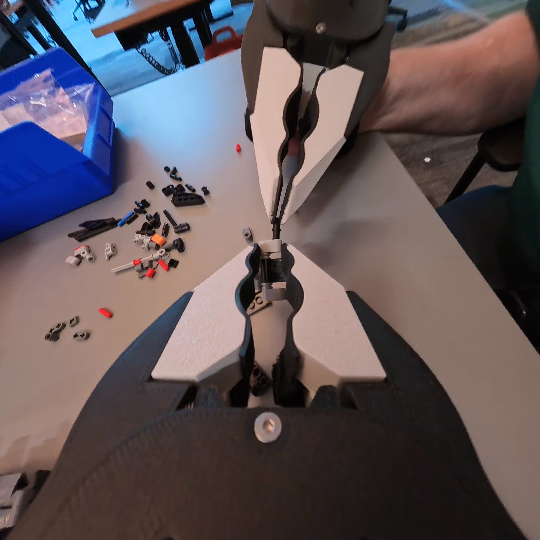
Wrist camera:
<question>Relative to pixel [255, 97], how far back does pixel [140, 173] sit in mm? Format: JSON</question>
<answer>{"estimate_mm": 179}</answer>
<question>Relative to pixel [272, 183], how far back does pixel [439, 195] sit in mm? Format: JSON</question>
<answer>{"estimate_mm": 898}</answer>
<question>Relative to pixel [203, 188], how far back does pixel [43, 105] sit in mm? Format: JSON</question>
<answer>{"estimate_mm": 66}</answer>
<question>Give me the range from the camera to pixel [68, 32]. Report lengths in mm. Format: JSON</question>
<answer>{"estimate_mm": 3596}</answer>
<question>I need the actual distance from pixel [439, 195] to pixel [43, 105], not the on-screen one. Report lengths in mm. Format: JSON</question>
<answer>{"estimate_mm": 1316}</answer>
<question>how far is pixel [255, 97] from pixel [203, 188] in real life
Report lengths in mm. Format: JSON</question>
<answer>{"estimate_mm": 143}</answer>
